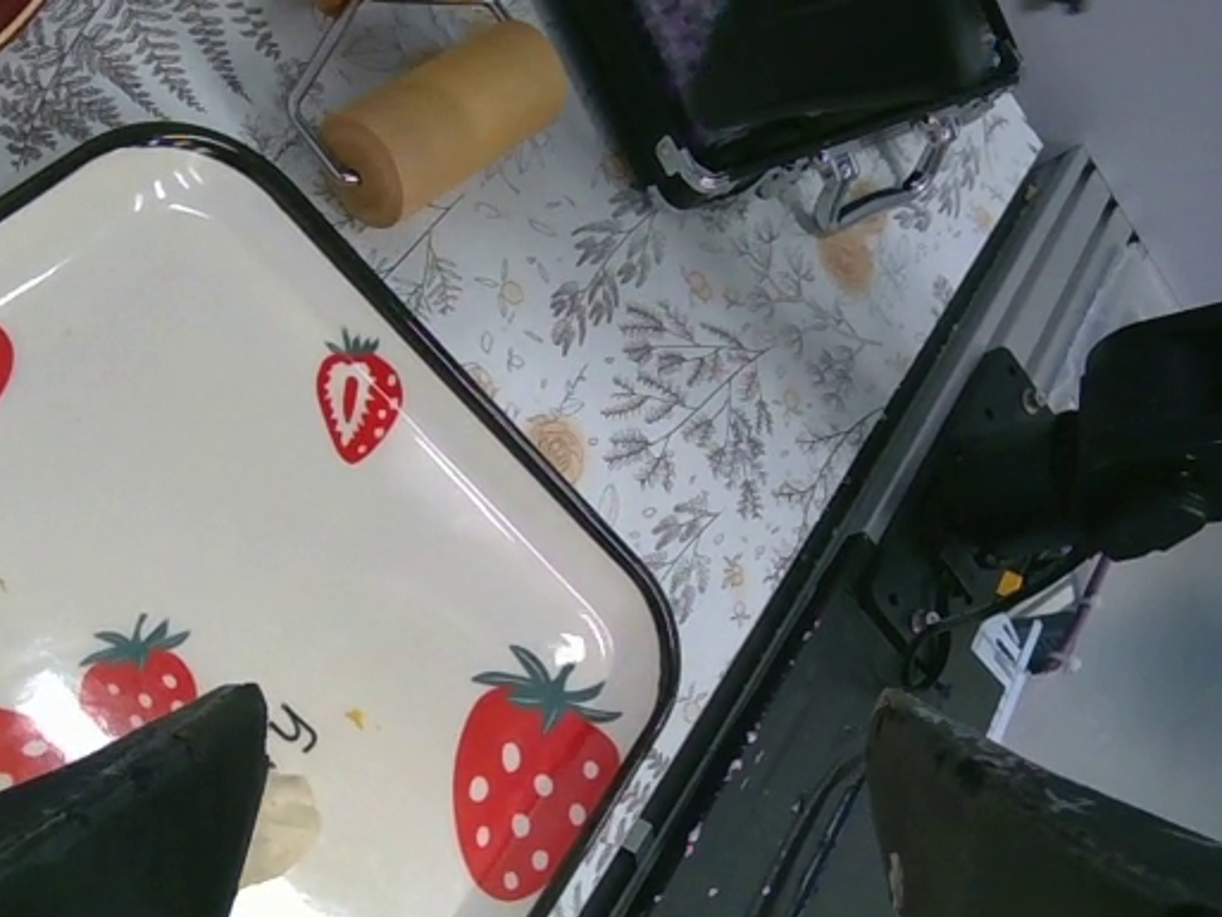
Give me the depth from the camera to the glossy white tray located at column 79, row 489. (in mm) About 294 mm.
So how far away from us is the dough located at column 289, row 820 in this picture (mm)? Its depth is about 284 mm.
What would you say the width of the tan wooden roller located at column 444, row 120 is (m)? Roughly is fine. Best guess: 0.04 m.
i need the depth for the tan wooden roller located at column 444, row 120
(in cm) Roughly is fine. 35 cm or so.
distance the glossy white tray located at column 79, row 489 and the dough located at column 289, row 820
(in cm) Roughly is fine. Roughly 11 cm.
